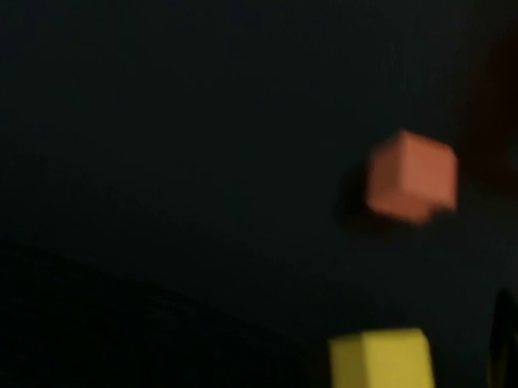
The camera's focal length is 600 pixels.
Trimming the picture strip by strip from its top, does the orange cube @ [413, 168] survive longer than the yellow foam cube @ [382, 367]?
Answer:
No.
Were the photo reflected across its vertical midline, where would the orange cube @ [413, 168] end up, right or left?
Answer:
Left.
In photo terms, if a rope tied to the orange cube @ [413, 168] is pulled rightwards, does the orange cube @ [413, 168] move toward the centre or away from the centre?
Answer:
Away from the centre.
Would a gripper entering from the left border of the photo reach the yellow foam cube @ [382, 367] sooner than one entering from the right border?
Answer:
No.
